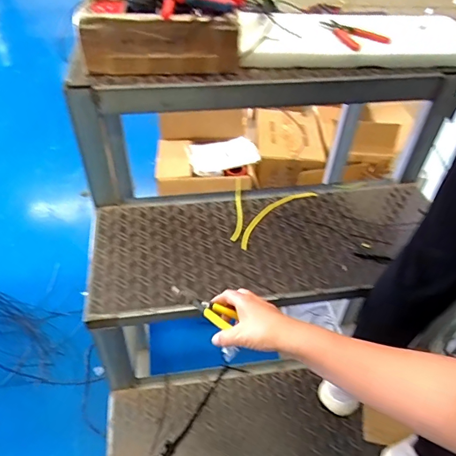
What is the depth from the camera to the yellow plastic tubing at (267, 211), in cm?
92.1
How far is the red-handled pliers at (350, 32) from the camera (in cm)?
87.1
